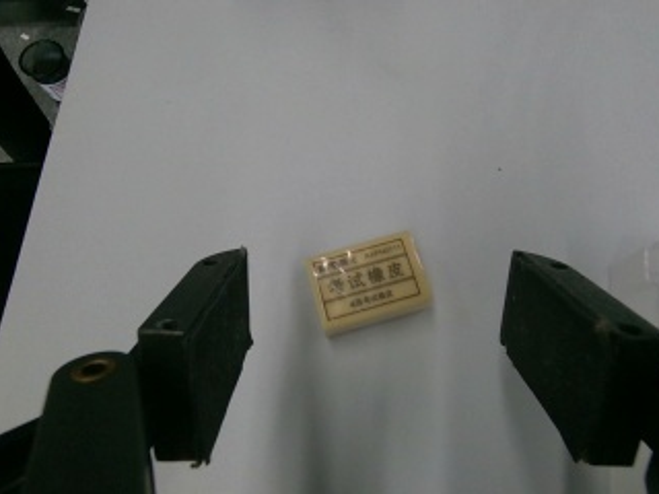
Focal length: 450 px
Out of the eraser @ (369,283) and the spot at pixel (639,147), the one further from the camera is the spot at pixel (639,147).
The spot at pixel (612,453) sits 2.8 inches from the camera.
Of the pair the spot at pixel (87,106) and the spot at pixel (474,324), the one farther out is the spot at pixel (87,106).
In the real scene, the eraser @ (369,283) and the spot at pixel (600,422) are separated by 2.7 inches, point to point.
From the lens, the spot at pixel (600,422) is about 2.7 inches away.
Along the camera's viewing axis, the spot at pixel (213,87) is 6.6 inches out.
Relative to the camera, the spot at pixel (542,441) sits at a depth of 4.9 inches.
